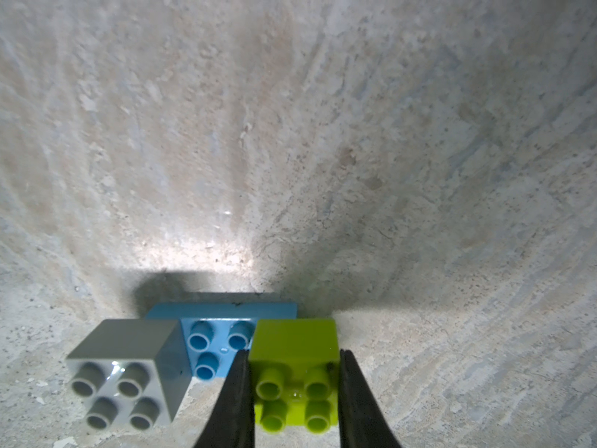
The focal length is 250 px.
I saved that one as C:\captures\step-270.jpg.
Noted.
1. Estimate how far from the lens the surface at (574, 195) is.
Around 9.4 centimetres
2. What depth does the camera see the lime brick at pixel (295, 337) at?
Around 9.0 centimetres
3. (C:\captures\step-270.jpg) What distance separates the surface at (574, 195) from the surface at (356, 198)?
Around 8.2 centimetres
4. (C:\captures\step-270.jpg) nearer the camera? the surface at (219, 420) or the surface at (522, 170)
The surface at (219, 420)
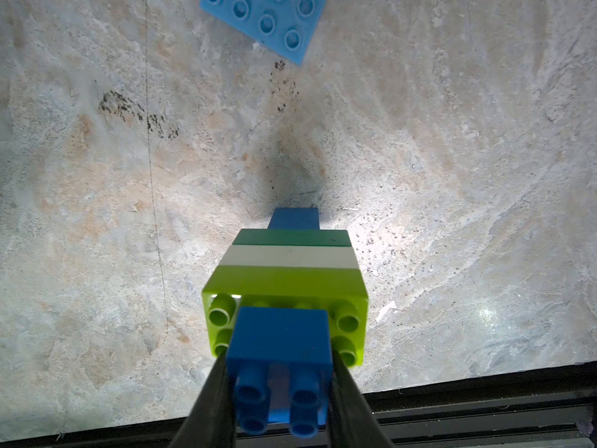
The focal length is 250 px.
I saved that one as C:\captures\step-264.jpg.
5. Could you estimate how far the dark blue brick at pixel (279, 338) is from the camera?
Around 7.6 centimetres
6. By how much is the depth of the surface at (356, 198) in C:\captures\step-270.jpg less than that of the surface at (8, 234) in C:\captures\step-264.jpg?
10.5 centimetres
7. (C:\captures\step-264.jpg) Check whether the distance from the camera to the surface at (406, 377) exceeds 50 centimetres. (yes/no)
No
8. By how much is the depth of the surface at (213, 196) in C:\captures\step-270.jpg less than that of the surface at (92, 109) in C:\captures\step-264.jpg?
6.8 centimetres
